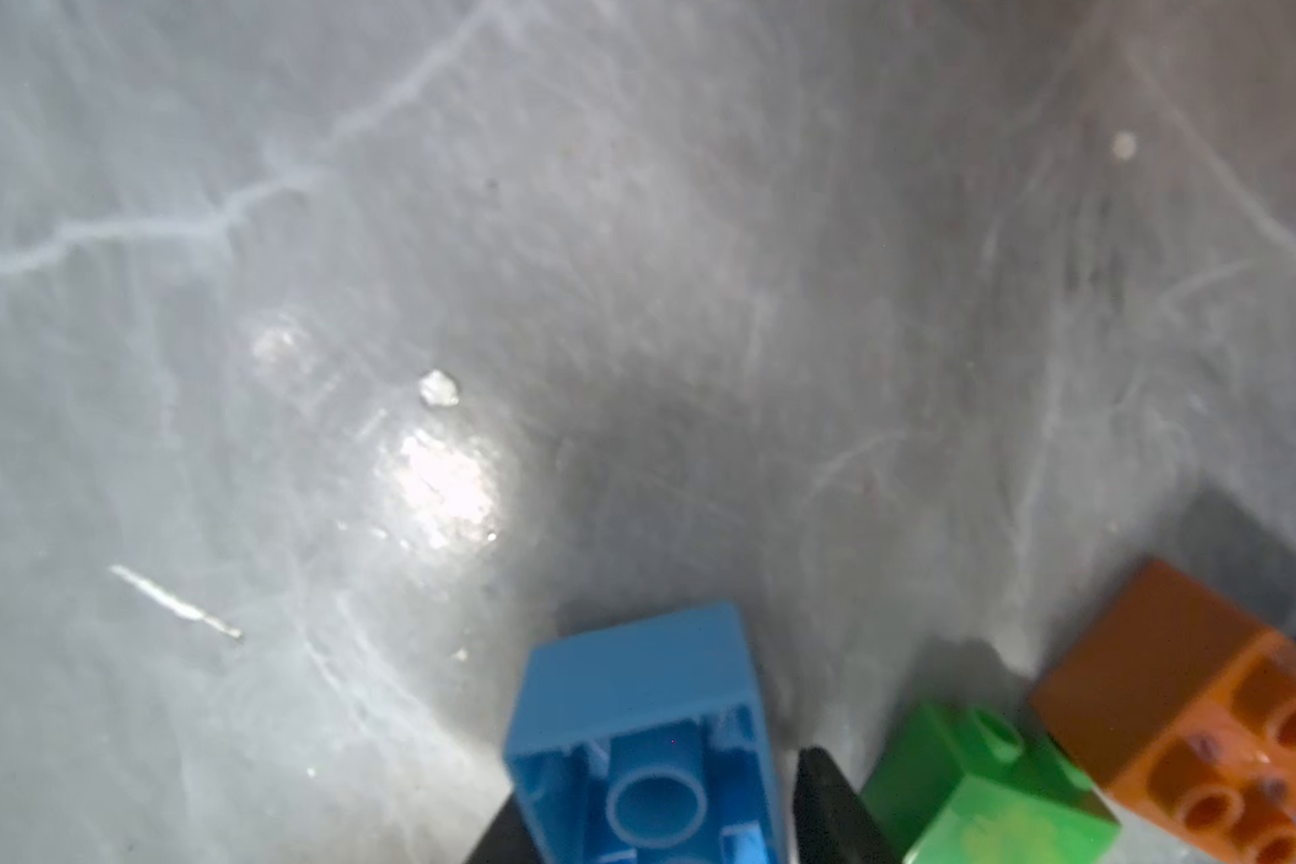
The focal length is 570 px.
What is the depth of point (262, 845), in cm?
9.9
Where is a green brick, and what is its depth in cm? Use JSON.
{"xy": [996, 821], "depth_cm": 8.8}
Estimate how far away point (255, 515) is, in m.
0.080
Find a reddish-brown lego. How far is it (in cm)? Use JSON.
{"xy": [1203, 719], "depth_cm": 8.0}
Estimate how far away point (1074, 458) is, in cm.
8.6
